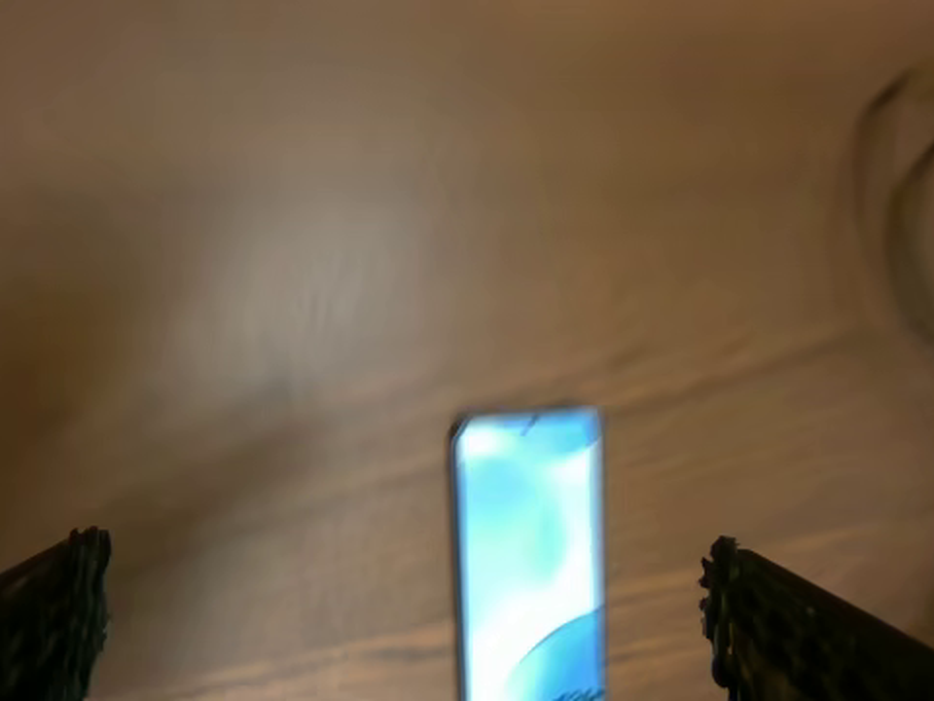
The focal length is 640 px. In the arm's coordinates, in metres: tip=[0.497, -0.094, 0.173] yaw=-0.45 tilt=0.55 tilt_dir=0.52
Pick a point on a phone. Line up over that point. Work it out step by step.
Phone: at (524, 454)
Spot straight below the gripper: (266, 426)
Gap right in the image ≈ 0.119 m
Gap up in the image ≈ -0.016 m
Image right, in the arm's axes = (cos(yaw), sin(yaw)) = (cos(-0.45), sin(-0.45)) = (0.900, -0.435)
Image up, in the arm's axes = (-sin(yaw), cos(yaw)) = (0.435, 0.900)
Move = gap right * image right + gap up * image up = 0.119 * (0.900, -0.435) + (-0.016) * (0.435, 0.900) = (0.100, -0.066) m
Goal = tip + move = (0.497, -0.094) + (0.100, -0.066) = (0.597, -0.160) m
Distance to move = sqrt(0.100^2 + (-0.066)^2) = 0.120 m
Lined up before moving (within 0.02 m)? 0.120 >= 0.02, so no
